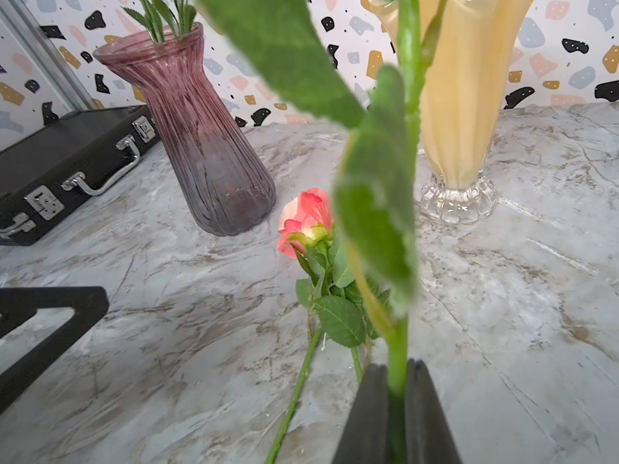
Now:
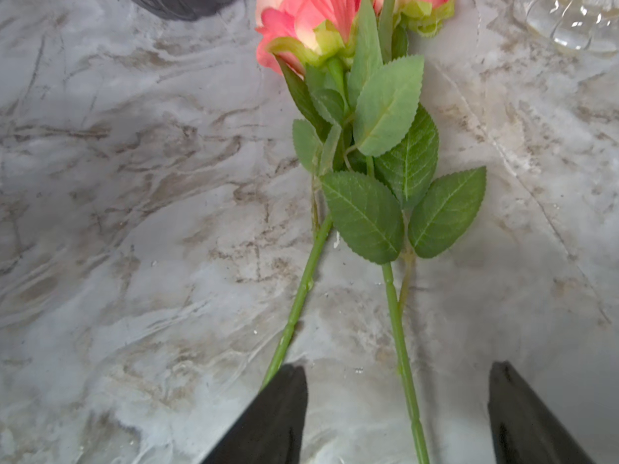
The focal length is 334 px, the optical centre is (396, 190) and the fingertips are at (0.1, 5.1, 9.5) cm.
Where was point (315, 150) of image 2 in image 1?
[310, 292]
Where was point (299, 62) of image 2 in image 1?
[302, 246]
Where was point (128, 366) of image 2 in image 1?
[172, 459]
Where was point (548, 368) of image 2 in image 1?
[457, 398]
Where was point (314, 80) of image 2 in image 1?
[311, 253]
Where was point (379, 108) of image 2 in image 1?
[347, 260]
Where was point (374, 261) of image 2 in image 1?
[346, 346]
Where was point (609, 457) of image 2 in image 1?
[499, 446]
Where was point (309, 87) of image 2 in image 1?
[307, 258]
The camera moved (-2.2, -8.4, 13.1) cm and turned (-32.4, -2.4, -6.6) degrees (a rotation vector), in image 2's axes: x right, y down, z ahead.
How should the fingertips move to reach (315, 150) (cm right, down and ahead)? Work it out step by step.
Same point in image 1: (310, 292)
Lens distortion: small, but non-square pixels can throw off triangulation
Depth by eye ≈ 19.4 cm
Right of the camera = (x − centre x) × depth / focal length = (315 − 396) × 19.4 / 334 = -4.7 cm
Down from the camera = (y − centre y) × depth / focal length = (150 − 190) × 19.4 / 334 = -2.3 cm
Offset = (right, down, depth) − fingertips = (-4.7, -2.3, 19.4) − (0.1, 5.1, 9.5) = (-4.8, -7.4, 9.9) cm
Is that point where the fingertips would close? no
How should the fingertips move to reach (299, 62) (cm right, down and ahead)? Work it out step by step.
Same point in image 1: (302, 246)
Lens distortion: small, but non-square pixels can throw off triangulation
Depth by eye ≈ 18.7 cm
Right of the camera ≈ -5.5 cm
Down from the camera ≈ -6.7 cm
Offset = (right, down, depth) − fingertips = (-5.5, -6.7, 18.7) − (0.1, 5.1, 9.5) = (-5.6, -11.8, 9.2) cm
Is that point where the fingertips would close? no
